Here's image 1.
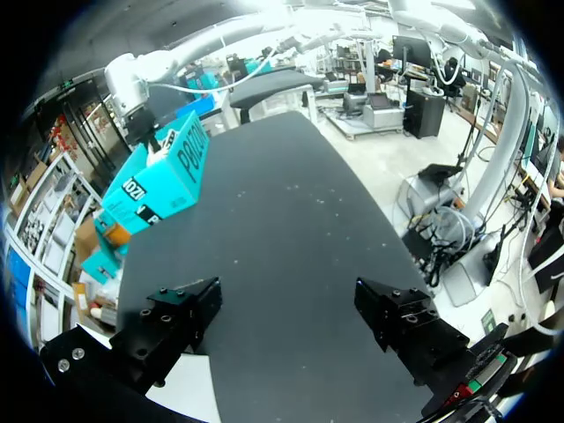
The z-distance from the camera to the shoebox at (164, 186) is fifteen inches.
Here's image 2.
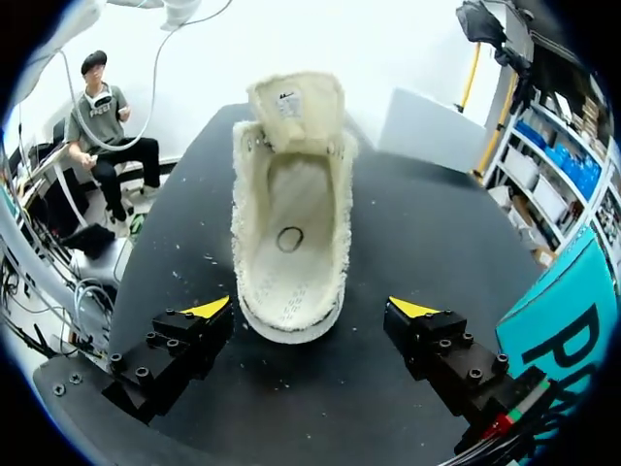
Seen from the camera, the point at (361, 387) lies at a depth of four inches.
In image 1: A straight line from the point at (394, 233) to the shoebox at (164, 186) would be twenty inches long.
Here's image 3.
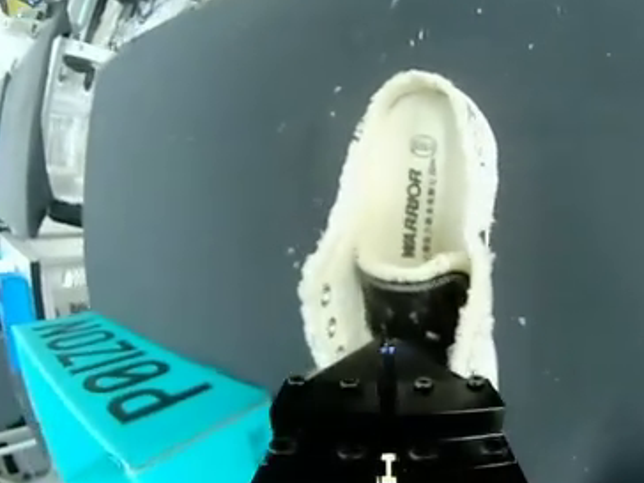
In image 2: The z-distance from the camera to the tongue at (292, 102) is seven inches.
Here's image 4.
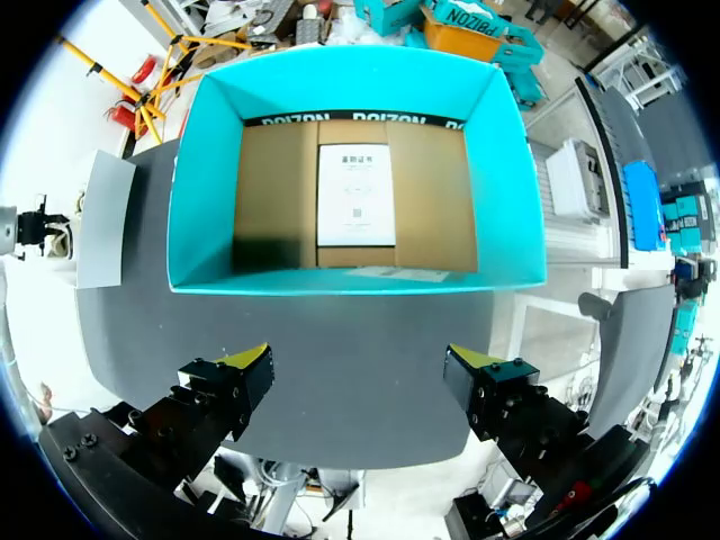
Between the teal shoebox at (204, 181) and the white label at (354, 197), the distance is nine inches.
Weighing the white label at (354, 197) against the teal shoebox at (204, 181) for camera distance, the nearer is the teal shoebox.
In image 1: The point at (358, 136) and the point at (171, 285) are eighty-one inches apart.
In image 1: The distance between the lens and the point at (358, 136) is seventy inches.
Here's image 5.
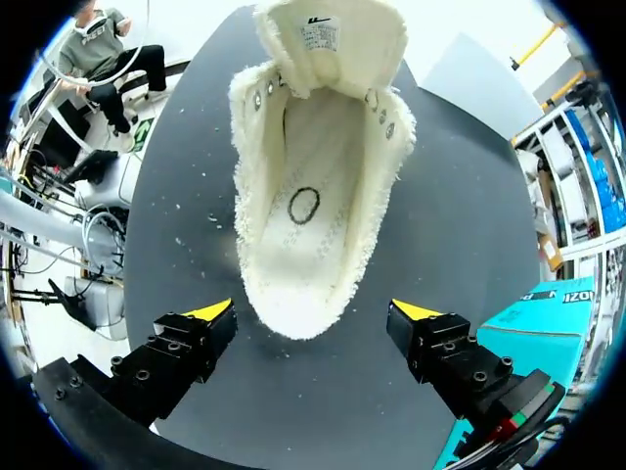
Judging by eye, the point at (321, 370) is six inches from the camera.
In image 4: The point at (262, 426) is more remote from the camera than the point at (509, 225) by four inches.
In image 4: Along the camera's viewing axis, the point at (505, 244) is ten inches out.
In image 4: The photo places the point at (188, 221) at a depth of nine inches.
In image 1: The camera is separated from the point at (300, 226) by thirteen inches.
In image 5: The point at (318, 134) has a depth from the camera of seven inches.
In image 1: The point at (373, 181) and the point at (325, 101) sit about seventy-nine inches from each other.
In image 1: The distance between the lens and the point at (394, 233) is eleven inches.
